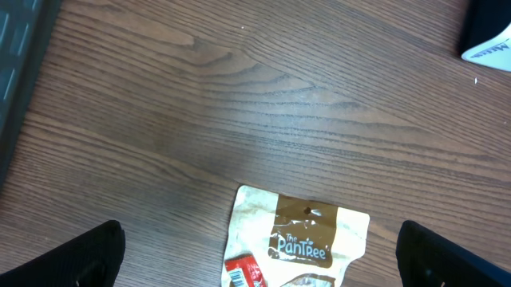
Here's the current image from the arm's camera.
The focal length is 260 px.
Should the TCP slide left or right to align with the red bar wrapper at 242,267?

left

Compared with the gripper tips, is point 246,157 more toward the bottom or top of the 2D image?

top

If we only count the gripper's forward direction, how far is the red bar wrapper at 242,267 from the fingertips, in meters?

0.124

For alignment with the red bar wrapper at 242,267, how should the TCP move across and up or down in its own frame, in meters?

left 0.015 and down 0.174

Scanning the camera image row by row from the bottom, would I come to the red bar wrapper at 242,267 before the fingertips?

yes

